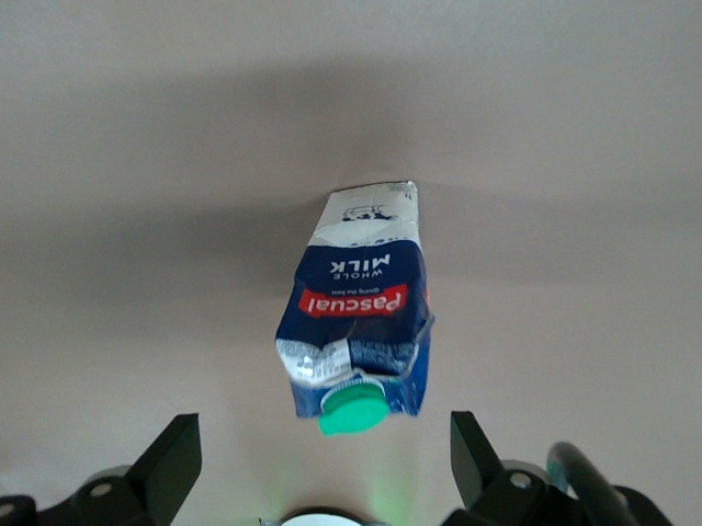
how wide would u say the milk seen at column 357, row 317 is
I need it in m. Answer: 0.074 m
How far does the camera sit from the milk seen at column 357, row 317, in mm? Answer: 207 mm
